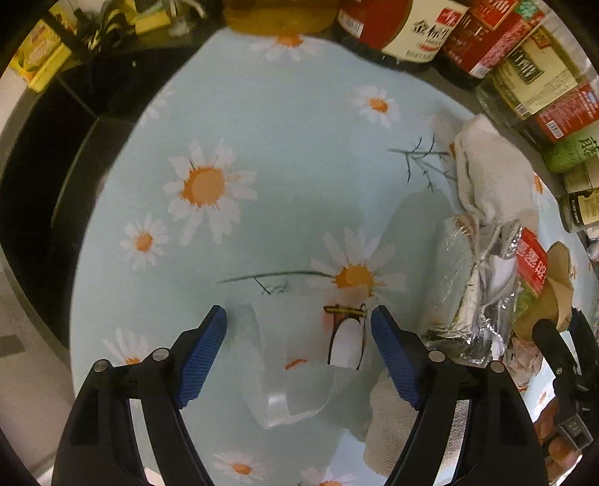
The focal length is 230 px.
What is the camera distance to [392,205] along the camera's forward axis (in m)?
0.13

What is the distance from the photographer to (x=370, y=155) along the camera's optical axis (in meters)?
0.14

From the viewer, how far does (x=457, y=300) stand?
8.6 cm

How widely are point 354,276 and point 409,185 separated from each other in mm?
70

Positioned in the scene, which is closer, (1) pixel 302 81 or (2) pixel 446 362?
(2) pixel 446 362

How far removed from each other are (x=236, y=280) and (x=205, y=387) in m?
0.07

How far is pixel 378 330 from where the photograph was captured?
0.10 m

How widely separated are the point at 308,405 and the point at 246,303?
75 mm

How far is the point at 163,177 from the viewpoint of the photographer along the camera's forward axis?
12.5cm

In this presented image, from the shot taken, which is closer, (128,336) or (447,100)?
(128,336)

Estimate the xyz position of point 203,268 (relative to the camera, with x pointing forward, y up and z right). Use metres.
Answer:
(0.123, -0.011, -0.055)

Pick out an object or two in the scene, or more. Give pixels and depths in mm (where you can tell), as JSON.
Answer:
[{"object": "black sink", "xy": [41, 179]}, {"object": "crushed clear plastic cup", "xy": [300, 359]}, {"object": "foil", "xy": [483, 299], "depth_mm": 77}, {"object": "daisy tablecloth", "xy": [285, 156], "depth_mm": 132}, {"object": "white tissue", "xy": [389, 423], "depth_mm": 83}]

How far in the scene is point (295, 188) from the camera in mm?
130

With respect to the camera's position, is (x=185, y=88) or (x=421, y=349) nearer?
(x=421, y=349)

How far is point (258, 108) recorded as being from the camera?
13.3 centimetres

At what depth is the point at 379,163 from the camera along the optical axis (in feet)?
0.44

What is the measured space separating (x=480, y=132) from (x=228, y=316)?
210mm

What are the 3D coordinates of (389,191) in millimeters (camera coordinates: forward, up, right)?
(134, 37, 55)
